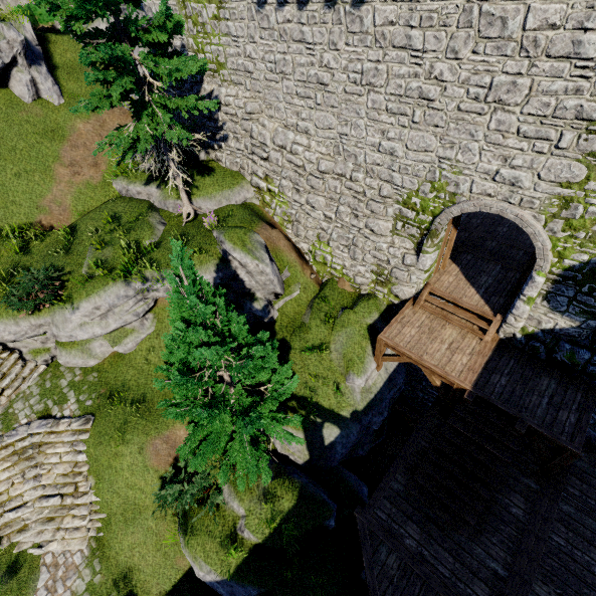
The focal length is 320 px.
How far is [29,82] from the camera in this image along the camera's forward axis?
15.8m

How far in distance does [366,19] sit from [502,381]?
10762 millimetres

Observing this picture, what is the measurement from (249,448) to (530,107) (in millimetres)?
11100

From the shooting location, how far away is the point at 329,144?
447 inches

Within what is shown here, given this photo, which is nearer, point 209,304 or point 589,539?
point 209,304

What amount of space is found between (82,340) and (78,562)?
730 cm

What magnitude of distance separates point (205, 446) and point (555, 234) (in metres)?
10.7

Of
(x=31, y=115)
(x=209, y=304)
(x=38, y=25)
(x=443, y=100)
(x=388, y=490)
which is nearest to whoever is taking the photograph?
(x=209, y=304)

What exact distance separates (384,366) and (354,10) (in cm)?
1140

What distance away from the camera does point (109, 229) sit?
13772 mm

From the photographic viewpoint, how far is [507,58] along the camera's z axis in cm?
685

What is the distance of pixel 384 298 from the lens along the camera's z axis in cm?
1316

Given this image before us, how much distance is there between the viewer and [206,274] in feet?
38.9

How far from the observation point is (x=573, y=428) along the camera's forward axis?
8594mm

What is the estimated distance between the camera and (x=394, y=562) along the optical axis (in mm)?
8598

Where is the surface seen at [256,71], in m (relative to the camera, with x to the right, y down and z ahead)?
(-1.48, -8.16, 11.68)

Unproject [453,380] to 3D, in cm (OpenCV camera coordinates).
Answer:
(481, 255, 984)

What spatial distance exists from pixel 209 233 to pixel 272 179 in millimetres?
3475

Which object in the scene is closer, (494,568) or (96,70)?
(494,568)

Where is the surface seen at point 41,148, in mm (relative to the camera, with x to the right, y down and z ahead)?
(-12346, -7207, 15717)

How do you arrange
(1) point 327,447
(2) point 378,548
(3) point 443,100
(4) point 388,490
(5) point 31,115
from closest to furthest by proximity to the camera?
1. (3) point 443,100
2. (2) point 378,548
3. (4) point 388,490
4. (1) point 327,447
5. (5) point 31,115

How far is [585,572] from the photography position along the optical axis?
319 inches

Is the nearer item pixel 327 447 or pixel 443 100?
pixel 443 100
